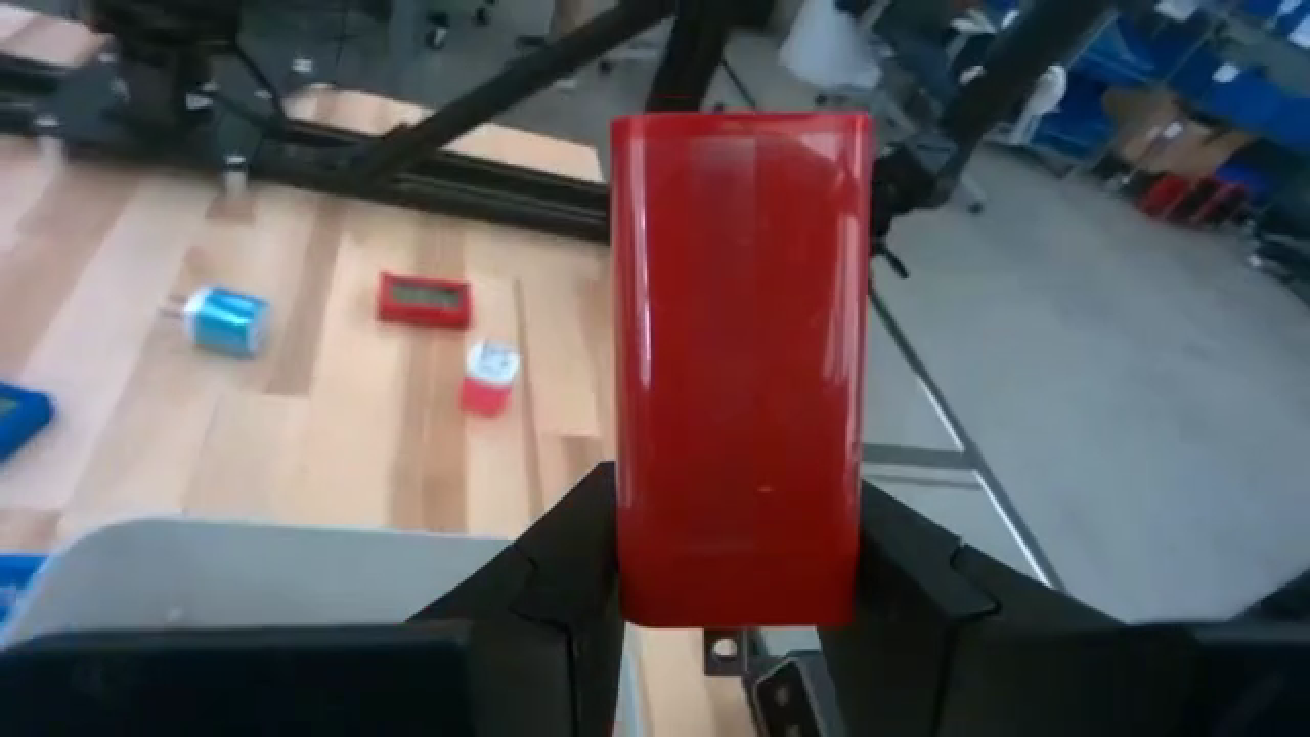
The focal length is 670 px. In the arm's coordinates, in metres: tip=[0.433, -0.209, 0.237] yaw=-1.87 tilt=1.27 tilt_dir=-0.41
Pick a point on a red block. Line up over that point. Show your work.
Red block: at (739, 207)
Spot straight below the gripper: (721, 491)
Offset right in the picture ≈ -0.017 m, after correcting for the viewing angle (in raw pixels, the point is right of the landing spot)
Offset up in the picture ≈ -0.001 m
Picture right, in the arm's axes = (cos(yaw), sin(yaw)) = (cos(-1.87), sin(-1.87)) = (-0.295, -0.956)
Picture up, in the arm's axes = (-sin(yaw), cos(yaw)) = (0.956, -0.295)
Move = offset right × picture right + offset up × picture up = -0.017 × (-0.295, -0.956) + (-0.001) × (0.956, -0.295) = (0.004, 0.017) m
Target = tip + move = (0.433, -0.209) + (0.004, 0.017) = (0.437, -0.192) m
Distance to move = √(0.004² + 0.017²) = 0.017 m
Already lined up (within 0.02 m)? 0.017 < 0.02, so yes
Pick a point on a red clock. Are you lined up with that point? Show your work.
Red clock: at (420, 299)
Spot straight below the gripper: (721, 491)
Offset right in the picture ≈ -0.112 m
Offset up in the picture ≈ 0.317 m
Picture right, in the arm's axes = (cos(yaw), sin(yaw)) = (cos(-1.87), sin(-1.87)) = (-0.295, -0.956)
Picture up, in the arm's axes = (-sin(yaw), cos(yaw)) = (0.956, -0.295)
Move = offset right × picture right + offset up × picture up = -0.112 × (-0.295, -0.956) + 0.317 × (0.956, -0.295) = (0.336, 0.014) m
Target = tip + move = (0.433, -0.209) + (0.336, 0.014) = (0.769, -0.195) m
Distance to move = √(0.336² + 0.014²) = 0.336 m
Lined up (within 0.02 m)? 0.336 ≥ 0.02, so no
